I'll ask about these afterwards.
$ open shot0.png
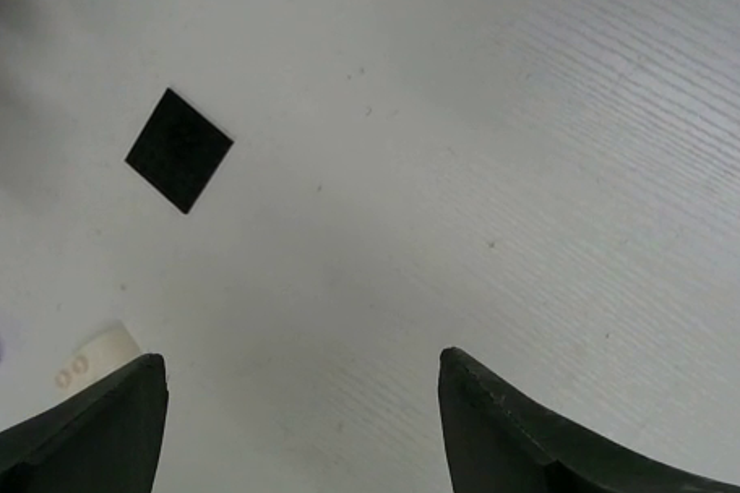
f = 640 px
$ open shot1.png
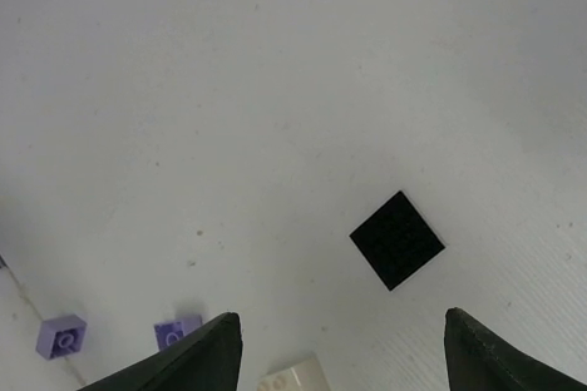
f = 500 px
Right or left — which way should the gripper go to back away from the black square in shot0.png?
Right

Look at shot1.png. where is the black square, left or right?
Right

